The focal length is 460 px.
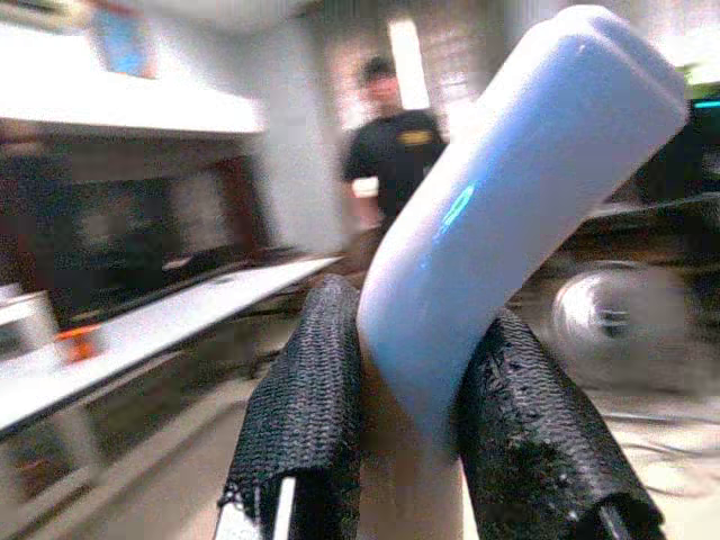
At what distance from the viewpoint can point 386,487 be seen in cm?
8.2

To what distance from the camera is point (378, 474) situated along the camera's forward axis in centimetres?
8.1

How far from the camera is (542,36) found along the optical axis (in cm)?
6.7

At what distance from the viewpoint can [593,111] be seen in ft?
0.210

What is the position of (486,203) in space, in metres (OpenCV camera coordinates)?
(0.019, -0.009, 0.067)

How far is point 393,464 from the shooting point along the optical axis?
0.080m

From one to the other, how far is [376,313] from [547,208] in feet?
0.100

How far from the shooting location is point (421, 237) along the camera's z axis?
2.75 inches

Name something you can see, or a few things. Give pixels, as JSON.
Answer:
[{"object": "person", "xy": [399, 146]}]

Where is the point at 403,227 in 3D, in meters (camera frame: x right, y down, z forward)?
(0.007, -0.006, 0.074)

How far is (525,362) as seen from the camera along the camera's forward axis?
0.216 ft

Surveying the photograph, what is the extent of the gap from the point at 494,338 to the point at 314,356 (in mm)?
28

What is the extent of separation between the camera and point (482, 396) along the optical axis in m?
0.066

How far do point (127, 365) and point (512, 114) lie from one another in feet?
3.610

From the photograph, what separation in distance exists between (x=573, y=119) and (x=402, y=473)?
0.063 meters
